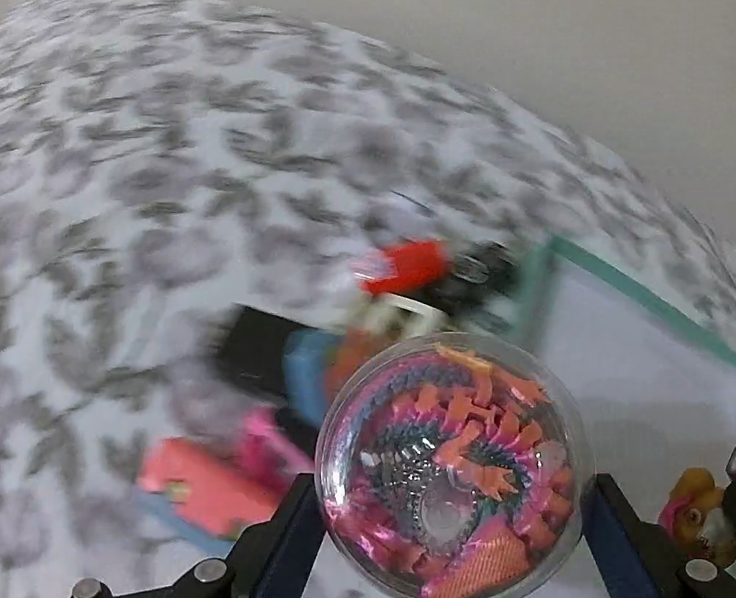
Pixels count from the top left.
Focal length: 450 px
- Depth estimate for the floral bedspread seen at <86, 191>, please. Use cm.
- ~28.9 centimetres
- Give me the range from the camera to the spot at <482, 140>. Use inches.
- ~15.3 inches
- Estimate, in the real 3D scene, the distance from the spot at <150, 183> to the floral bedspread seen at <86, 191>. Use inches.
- ~2.2 inches
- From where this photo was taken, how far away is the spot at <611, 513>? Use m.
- ~0.079 metres
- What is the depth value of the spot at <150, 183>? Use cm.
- ~30.1 centimetres
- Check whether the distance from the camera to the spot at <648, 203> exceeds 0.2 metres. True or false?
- True
